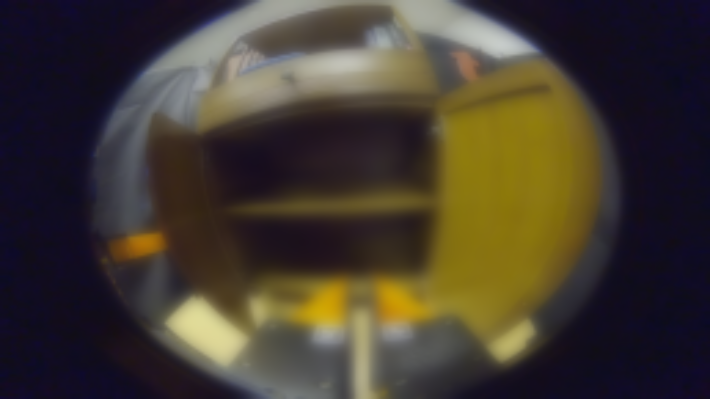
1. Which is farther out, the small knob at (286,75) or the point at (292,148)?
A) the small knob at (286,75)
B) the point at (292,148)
B) the point at (292,148)
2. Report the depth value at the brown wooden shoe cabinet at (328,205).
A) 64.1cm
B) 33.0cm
B) 33.0cm
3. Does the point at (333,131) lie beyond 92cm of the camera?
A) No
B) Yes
A) No
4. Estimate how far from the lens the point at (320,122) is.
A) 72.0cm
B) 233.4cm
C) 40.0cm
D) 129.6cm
C) 40.0cm
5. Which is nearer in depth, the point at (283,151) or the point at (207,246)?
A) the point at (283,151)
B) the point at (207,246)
B) the point at (207,246)
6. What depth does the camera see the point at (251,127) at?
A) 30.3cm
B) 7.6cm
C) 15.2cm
A) 30.3cm
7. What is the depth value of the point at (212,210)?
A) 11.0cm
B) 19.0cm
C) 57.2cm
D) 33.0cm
D) 33.0cm
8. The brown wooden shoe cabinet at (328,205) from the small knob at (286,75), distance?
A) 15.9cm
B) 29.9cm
B) 29.9cm
